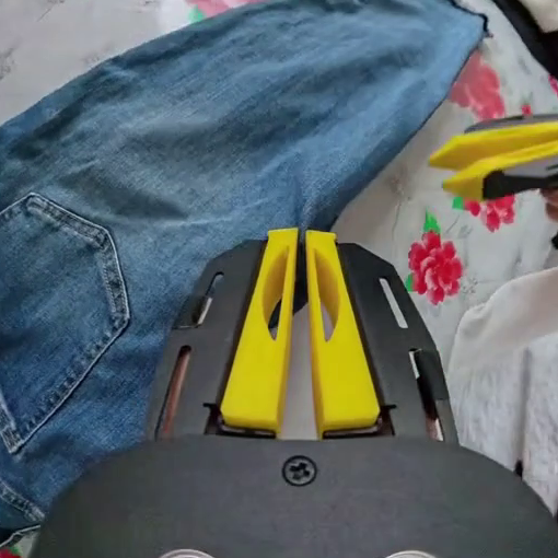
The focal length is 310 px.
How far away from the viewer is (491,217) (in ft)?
1.093

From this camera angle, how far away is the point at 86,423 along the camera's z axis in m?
0.180

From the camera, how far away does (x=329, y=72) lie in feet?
0.880

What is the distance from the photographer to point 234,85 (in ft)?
0.780

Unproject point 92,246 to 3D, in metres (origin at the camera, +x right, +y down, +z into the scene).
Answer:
(-0.139, -0.020, 0.206)

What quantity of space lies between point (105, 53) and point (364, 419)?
345 millimetres

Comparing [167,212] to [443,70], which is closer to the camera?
[167,212]

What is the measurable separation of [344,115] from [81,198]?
245 mm

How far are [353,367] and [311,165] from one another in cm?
20.4

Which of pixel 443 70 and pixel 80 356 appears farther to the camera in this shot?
pixel 443 70

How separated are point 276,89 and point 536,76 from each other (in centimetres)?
70.0

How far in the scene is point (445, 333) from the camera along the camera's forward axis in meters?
0.297

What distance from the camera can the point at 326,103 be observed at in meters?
0.264

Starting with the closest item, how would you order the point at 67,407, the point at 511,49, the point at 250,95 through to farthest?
the point at 67,407, the point at 250,95, the point at 511,49

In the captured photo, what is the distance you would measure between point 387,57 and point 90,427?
47.3 centimetres

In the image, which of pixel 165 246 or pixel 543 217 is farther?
pixel 543 217

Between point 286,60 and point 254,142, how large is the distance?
103mm

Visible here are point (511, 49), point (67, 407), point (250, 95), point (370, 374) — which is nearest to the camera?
point (370, 374)

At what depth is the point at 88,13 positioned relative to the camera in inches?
8.35

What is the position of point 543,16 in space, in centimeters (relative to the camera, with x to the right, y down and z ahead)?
(71.2, -68.2, 42.0)

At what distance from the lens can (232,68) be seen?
0.241 metres

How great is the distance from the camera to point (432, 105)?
297 millimetres

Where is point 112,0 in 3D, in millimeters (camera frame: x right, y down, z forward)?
(-197, -294, 219)
